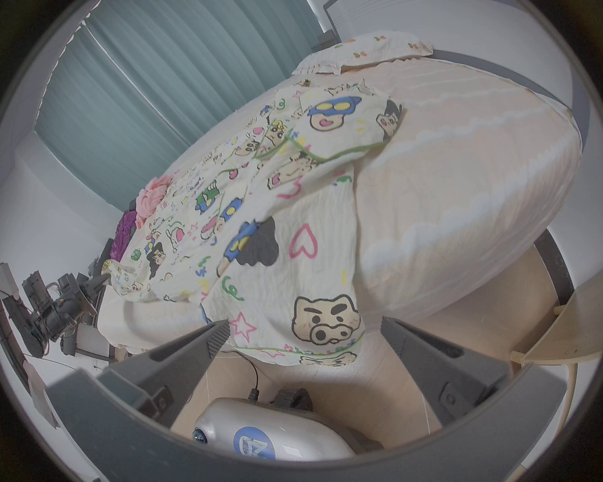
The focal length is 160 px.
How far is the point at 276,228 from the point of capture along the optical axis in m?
0.107

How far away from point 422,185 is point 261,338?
6.69 inches

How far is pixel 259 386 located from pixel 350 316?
1.974ft

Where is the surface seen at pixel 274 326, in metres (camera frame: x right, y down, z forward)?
(-0.020, 0.063, 0.111)

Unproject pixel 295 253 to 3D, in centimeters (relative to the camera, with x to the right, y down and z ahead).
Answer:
(-0.4, 0.8, 11.1)

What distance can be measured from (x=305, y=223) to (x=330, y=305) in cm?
5.7

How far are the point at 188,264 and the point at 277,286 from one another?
11.6cm

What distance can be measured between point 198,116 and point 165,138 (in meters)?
0.434

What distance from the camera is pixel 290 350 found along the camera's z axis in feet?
0.366

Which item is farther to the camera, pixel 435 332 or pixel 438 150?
pixel 435 332

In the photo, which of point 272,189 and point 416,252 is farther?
point 272,189

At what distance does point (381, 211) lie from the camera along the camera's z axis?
0.340 ft

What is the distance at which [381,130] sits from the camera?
0.395 ft

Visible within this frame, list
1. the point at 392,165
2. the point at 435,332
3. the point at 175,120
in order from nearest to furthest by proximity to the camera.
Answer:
the point at 392,165 < the point at 435,332 < the point at 175,120

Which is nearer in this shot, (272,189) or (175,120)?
(272,189)

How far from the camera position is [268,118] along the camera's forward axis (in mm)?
296

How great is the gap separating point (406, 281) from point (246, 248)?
0.118 meters

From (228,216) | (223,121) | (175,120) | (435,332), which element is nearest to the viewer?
(228,216)

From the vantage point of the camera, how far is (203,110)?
1110mm

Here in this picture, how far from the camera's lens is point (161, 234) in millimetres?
233

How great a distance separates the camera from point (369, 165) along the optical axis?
0.404ft

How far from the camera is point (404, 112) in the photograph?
13.7 cm

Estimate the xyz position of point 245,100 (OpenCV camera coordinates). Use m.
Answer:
(-0.511, -1.289, 1.149)
